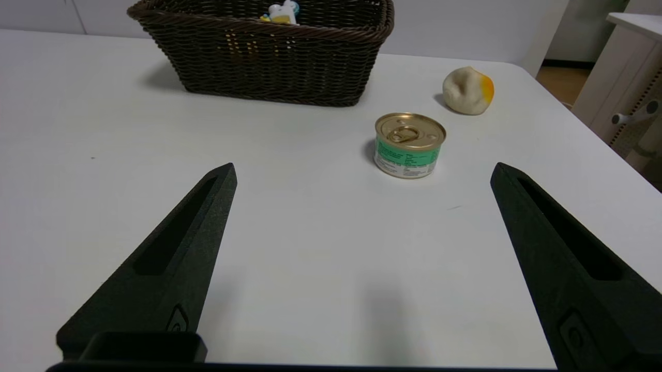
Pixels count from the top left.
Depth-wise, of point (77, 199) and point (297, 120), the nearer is point (77, 199).
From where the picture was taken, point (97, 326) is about 2.6 inches away.
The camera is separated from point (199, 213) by 3.8 inches.
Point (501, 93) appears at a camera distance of 20.3 inches.
